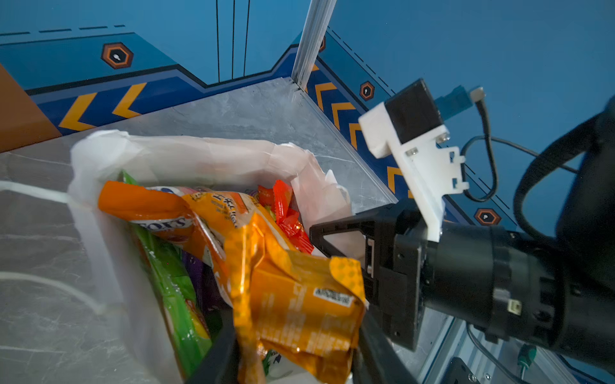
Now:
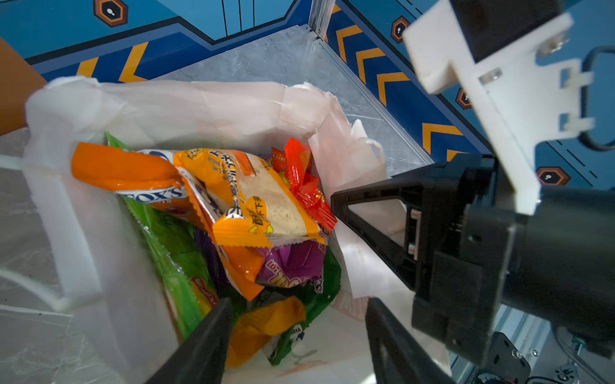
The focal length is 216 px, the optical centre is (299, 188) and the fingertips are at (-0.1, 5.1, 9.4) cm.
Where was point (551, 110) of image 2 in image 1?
[447, 175]
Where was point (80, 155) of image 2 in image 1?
[108, 191]
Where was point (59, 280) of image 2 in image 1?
[97, 291]
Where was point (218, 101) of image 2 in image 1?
[220, 150]
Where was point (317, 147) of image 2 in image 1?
[298, 187]
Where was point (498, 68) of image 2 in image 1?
[415, 147]
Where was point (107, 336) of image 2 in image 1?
[129, 338]
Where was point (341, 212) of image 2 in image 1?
[318, 241]
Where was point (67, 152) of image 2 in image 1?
[93, 187]
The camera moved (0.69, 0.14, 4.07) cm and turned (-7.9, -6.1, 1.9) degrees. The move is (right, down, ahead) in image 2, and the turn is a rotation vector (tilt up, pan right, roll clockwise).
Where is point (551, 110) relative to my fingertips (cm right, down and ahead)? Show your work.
In image 1: (447, 175)
Lens distortion: small
Without the rotation = (447, 175) rotated by (7.9, 6.1, -1.9) degrees = (486, 136)
Parallax in x = 486 − 551 = -65 px
Pixels from centre = 486 − 299 = 187 px
Depth = (focal length × move right − pixels from centre × move ahead) / parallax = (216 × 0.69 − 187 × 4.07) / (-65) = (149.04 − 761.09) / (-65) = -612.05 / (-65) = 9.4 cm
Right of the camera ≈ 11.0 cm
Down from the camera ≈ -3.2 cm
Offset = (right, down, depth) − fingertips = (11.0, -3.2, 9.4) − (-0.1, 5.1, 9.4) = (11.1, -8.3, 0.0) cm
Between the fingers? no
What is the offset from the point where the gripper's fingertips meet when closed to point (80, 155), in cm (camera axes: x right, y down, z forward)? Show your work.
In image 1: (108, 191)
Lens distortion: small
Without the rotation = (108, 191) rotated by (7.9, 6.1, -1.9) degrees = (144, 168)
Parallax in x = 144 − 80 = 64 px
Pixels from centre = 144 − 299 = -155 px
Depth = (focal length × move right − pixels from centre × move ahead) / parallax = (216 × 0.69 − (-155) × 4.07) / 64 = (149.04 − (-630.85)) / 64 = 779.89 / 64 = 12.2 cm
Right of the camera ≈ -12.4 cm
Down from the camera ≈ -1.7 cm
Offset = (right, down, depth) − fingertips = (-12.4, -1.7, 12.2) − (-0.1, 5.1, 9.4) = (-12.3, -6.8, 2.8) cm
Between the fingers? no
